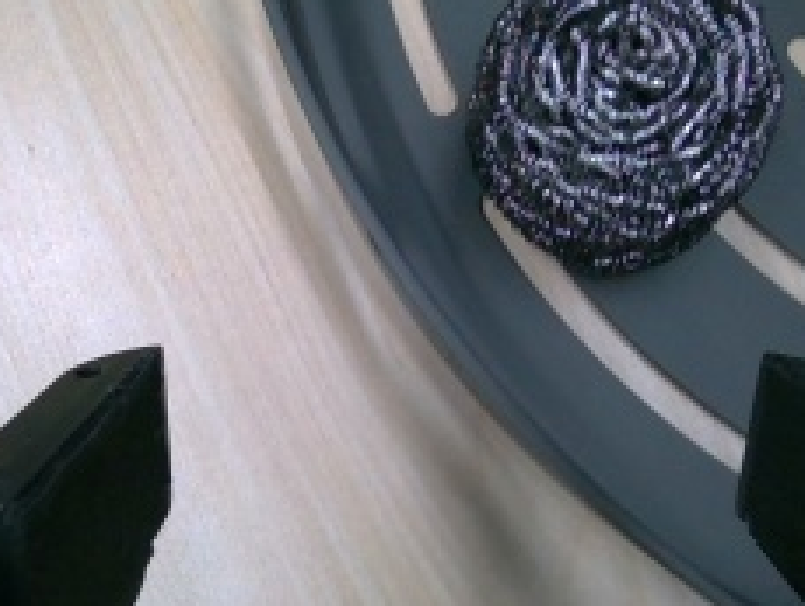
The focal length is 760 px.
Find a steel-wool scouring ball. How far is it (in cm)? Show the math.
Position in the image: (628, 106)
Opposite edges: (495, 18), (744, 193)
Size in the image = sqrt((744 - 495)^2 + (193 - 18)^2) = 304 px
Real size ≈ 5.7 cm
Depth = focal length * real size / size in the image = 760 * 5.7 / 304 = 14.2 cm
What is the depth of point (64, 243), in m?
0.180
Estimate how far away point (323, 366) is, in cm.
17.6
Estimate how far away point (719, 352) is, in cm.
17.2
